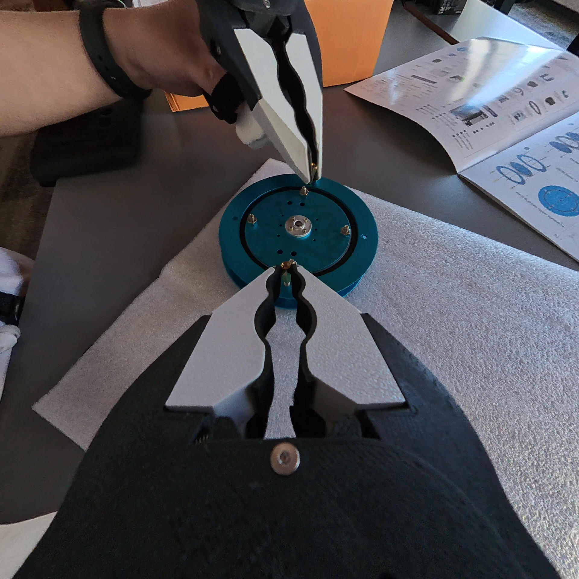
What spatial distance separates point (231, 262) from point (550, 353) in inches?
9.13

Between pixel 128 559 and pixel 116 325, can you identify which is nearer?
pixel 128 559

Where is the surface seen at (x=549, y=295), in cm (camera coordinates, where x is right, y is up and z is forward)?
(20.3, -0.5, 19.0)

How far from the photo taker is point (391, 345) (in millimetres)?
82

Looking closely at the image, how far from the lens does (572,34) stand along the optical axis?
2072 mm

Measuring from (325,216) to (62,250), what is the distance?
0.226 m

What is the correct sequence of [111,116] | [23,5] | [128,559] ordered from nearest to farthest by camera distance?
[128,559] < [111,116] < [23,5]

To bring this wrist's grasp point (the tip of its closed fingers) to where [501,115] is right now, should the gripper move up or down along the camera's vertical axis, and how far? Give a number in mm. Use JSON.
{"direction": "up", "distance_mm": 190}

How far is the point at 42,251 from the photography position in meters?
0.208

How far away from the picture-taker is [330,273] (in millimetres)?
168

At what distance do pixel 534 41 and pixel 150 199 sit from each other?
0.671 m

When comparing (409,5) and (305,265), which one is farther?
(409,5)

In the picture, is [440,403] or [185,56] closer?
[440,403]

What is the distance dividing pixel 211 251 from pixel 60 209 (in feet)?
0.524

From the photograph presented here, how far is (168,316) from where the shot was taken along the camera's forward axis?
0.588ft

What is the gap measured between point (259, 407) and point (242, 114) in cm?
22.1

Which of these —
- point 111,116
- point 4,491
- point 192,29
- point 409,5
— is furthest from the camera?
point 409,5

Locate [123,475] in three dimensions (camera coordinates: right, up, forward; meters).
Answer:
(-0.035, -0.039, 0.051)

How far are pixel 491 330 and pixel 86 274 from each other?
0.316m

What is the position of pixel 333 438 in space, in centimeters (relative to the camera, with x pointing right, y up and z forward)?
(1.0, -3.4, 5.6)

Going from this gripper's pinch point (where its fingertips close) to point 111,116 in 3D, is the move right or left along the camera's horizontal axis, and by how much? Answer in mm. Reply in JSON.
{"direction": "left", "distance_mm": 196}

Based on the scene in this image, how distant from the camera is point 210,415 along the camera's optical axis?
0.205 feet

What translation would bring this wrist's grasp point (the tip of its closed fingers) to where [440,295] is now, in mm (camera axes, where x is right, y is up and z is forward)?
(119, -18, 36)

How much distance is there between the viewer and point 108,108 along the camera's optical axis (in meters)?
0.278

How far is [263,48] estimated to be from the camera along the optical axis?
0.165m

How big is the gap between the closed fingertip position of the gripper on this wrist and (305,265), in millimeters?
23

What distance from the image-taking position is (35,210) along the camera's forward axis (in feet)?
3.829
